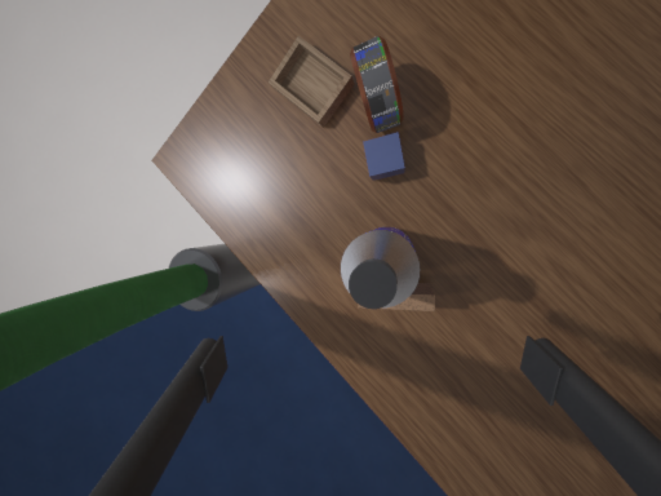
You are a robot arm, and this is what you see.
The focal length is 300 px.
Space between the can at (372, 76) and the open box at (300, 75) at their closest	0.005 metres
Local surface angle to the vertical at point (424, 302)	90 degrees
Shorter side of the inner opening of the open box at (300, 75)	0.050 metres
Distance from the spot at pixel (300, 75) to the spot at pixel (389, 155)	0.158 metres
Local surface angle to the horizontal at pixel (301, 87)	0 degrees
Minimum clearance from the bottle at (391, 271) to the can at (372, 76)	0.102 metres
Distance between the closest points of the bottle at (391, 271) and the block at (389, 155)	0.058 metres
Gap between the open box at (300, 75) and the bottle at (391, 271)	0.142 metres
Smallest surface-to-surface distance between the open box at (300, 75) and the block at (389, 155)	0.061 metres
